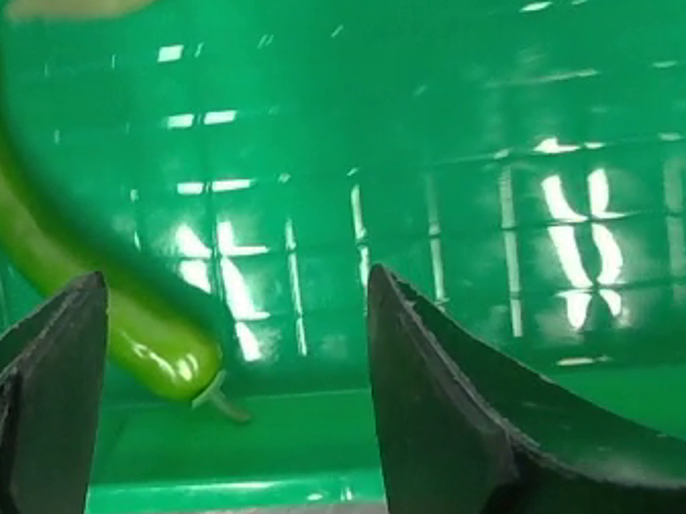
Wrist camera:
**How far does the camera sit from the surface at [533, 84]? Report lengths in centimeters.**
Looks like 29.2 cm.

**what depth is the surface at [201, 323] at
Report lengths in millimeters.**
Estimated at 307 mm.

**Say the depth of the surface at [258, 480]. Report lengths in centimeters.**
It's about 26.1 cm away.

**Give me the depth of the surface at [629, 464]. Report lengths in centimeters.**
Depth: 7.0 cm.

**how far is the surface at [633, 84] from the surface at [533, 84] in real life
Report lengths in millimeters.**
approx 34 mm

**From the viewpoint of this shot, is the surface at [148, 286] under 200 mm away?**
no

